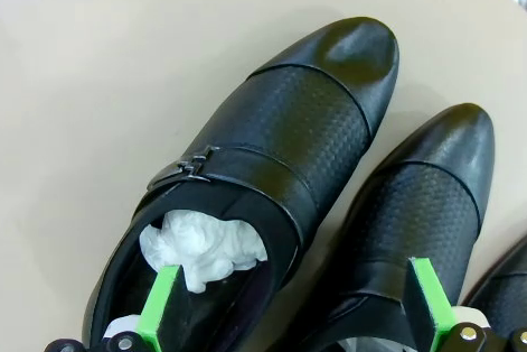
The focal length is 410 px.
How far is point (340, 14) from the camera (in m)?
0.29
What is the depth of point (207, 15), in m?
0.27
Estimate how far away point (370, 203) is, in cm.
23.7
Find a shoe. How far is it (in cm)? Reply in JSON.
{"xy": [279, 151], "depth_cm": 19.6}
